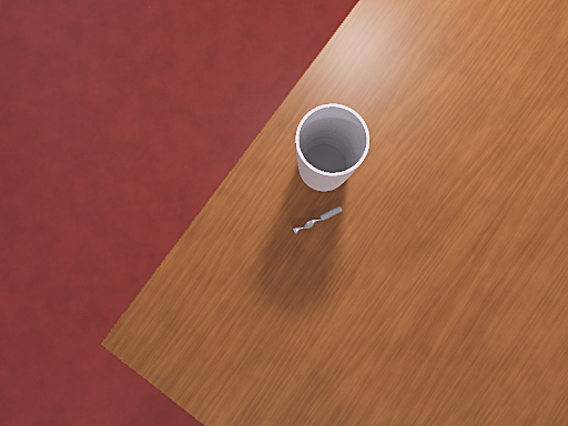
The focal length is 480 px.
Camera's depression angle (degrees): 83
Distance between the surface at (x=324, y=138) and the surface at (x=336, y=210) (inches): 4.6
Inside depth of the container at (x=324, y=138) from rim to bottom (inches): 6.5
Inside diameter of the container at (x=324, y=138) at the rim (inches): 3.5
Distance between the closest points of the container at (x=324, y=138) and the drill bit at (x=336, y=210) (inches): 1.1
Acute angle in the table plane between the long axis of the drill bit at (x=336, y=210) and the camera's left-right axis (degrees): 26
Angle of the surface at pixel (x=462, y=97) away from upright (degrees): 90
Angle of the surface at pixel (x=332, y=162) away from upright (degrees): 90
